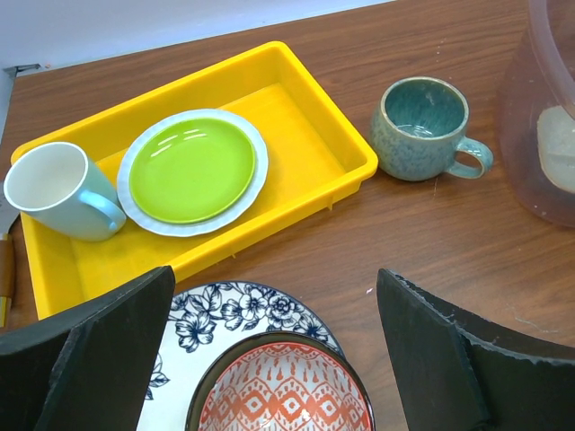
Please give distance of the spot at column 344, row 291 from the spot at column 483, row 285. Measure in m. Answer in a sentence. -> Going straight from the spot at column 344, row 291 to the spot at column 483, row 285 covers 0.148 m.
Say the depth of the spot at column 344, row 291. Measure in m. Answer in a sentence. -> In this image, the depth of the spot at column 344, row 291 is roughly 0.378 m.
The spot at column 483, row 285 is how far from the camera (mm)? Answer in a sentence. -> Along the camera's viewing axis, the spot at column 483, row 285 is 370 mm out.
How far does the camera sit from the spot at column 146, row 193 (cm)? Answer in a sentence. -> The spot at column 146, row 193 sits 40.4 cm from the camera.
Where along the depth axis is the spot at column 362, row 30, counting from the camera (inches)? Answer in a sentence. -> The depth of the spot at column 362, row 30 is 22.3 in.
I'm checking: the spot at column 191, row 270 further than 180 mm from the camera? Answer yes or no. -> yes
